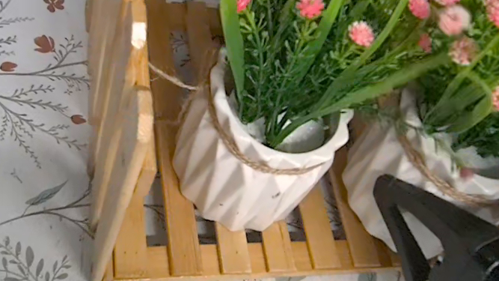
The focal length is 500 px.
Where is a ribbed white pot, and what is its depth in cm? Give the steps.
Position in the image: (239, 195)
Endpoints: (181, 120), (316, 183)
Apparent size = √((316 - 181)² + (183 - 120)²) = 149 px
Real size ≈ 8.6 cm
Distance from the camera = focal length × real size / apparent size = 500 × 8.6 / 149 = 28.9 cm
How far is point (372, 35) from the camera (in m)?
0.221
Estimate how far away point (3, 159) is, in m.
0.324
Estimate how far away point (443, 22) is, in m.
0.226
